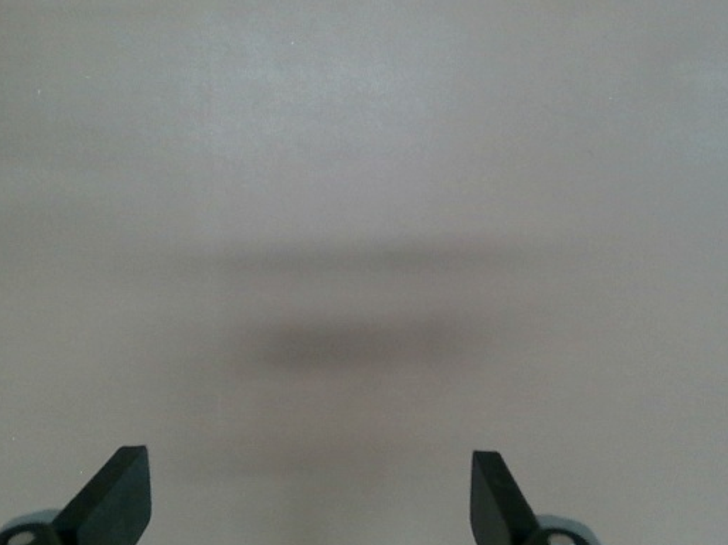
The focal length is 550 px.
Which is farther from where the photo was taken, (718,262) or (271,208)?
(718,262)

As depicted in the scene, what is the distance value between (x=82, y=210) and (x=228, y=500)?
0.338 metres

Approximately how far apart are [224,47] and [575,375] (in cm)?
48.7

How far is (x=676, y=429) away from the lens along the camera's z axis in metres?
0.610

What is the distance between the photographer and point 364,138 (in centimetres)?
52.8

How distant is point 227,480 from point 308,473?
0.284ft

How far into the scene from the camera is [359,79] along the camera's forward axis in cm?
51.7

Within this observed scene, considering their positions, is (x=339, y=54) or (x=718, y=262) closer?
(x=339, y=54)

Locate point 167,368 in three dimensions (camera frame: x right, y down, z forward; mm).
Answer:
(-201, 98, 557)

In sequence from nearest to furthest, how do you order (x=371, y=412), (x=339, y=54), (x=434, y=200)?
1. (x=339, y=54)
2. (x=434, y=200)
3. (x=371, y=412)

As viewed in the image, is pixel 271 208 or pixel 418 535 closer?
pixel 271 208

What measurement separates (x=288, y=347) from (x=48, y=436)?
268 mm

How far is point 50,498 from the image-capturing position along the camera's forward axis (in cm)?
57.6

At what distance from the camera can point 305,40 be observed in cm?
50.6

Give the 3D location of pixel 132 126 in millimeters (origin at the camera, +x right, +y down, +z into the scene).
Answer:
(-220, -139, 510)

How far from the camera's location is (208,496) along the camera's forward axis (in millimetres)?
587

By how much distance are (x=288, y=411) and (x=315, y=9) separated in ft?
1.307

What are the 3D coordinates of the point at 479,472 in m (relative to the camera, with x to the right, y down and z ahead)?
(0.029, 0.051, 0.142)

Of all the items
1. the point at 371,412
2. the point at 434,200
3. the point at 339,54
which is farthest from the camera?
the point at 371,412

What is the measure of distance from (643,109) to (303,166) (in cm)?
34.0

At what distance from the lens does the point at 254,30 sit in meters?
0.502

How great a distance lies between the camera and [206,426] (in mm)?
572

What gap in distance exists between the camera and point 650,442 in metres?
0.611
